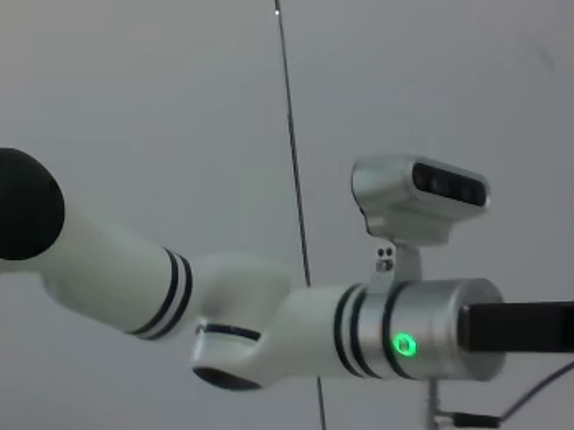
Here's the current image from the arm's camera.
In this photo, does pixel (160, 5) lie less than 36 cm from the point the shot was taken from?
No.
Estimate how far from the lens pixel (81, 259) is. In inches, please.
21.0 in.
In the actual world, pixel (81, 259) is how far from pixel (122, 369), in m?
0.367 m.
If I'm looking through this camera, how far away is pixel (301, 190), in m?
0.901 m.
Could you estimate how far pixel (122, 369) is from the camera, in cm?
88.1 cm.
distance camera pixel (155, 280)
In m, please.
0.570 m.
